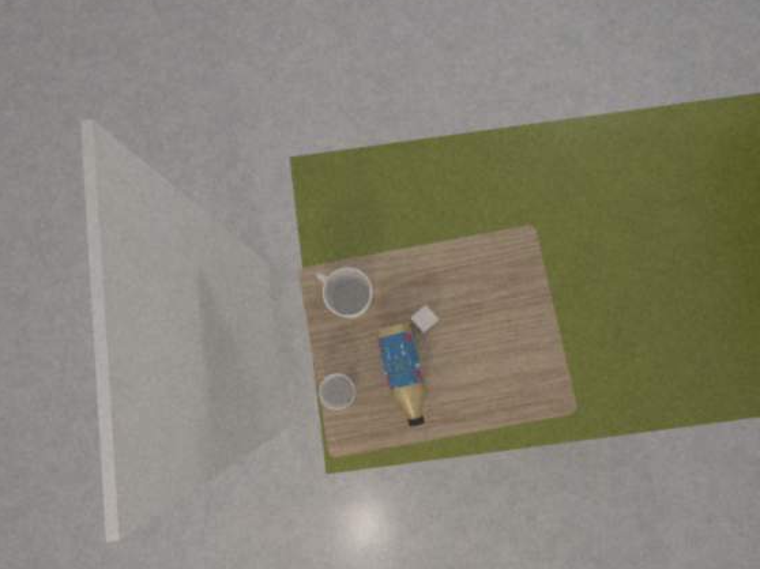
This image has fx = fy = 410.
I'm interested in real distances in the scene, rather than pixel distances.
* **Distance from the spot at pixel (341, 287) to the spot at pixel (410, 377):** 23 centimetres
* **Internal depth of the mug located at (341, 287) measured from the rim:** 8 centimetres
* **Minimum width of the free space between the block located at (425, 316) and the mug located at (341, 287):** 8 centimetres
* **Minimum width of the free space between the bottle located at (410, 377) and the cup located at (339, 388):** 6 centimetres
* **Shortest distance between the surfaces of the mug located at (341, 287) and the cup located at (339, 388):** 11 centimetres
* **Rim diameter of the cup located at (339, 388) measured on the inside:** 6 centimetres
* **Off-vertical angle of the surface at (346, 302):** 90°
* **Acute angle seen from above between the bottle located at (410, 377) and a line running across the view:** 76°
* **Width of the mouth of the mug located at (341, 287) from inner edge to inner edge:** 8 centimetres
